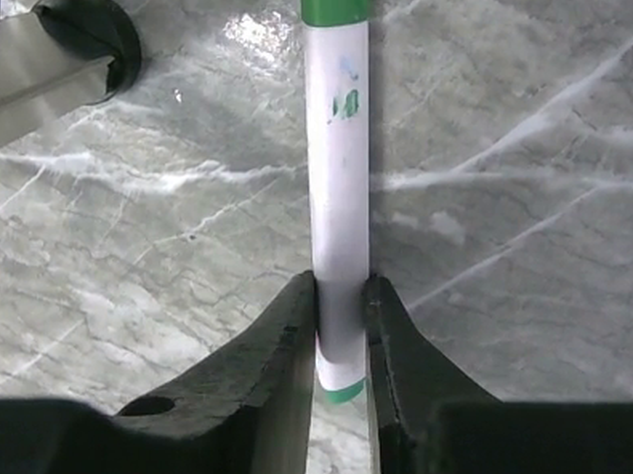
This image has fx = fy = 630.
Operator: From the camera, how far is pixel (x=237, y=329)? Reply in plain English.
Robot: Looks like 169 mm.
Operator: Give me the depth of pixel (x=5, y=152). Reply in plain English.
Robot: I'd estimate 161 mm.
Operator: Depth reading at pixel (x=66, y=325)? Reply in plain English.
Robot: 187 mm from the camera.
